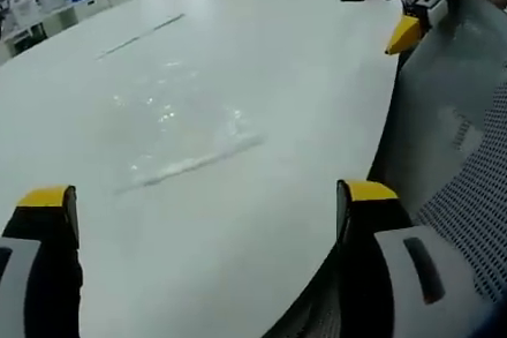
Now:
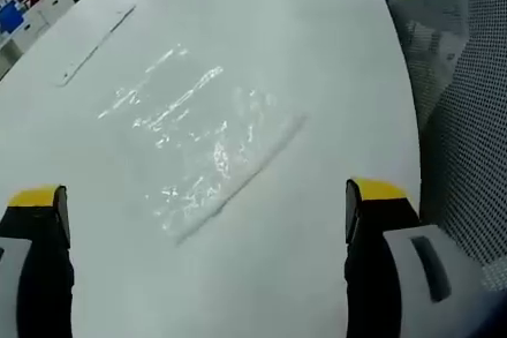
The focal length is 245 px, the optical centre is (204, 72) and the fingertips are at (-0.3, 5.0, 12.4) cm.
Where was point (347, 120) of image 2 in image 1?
[297, 151]
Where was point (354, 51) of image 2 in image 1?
[338, 98]
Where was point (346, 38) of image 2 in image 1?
[337, 86]
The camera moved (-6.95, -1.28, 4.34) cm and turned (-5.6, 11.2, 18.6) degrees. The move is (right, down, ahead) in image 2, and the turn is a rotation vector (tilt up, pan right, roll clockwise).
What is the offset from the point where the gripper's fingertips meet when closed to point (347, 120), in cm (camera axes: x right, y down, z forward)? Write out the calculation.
Same point in image 1: (297, 151)
Lens distortion: too large to triangulate
Depth by eye ≈ 20.2 cm
Right of the camera ≈ 13.7 cm
Down from the camera ≈ 4.6 cm
Offset = (right, down, depth) − fingertips = (13.7, 4.6, 20.2) − (-0.3, 5.0, 12.4) = (14.0, -0.4, 7.8) cm
Would the fingertips close on that exact spot? no
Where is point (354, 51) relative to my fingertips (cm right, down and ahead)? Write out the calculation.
Same point in image 1: (338, 98)
Lens distortion: too large to triangulate
Depth by eye ≈ 25.8 cm
Right of the camera ≈ 18.4 cm
Down from the camera ≈ -2.6 cm
Offset = (right, down, depth) − fingertips = (18.4, -2.6, 25.8) − (-0.3, 5.0, 12.4) = (18.7, -7.6, 13.4) cm
Would the fingertips close on that exact spot? no
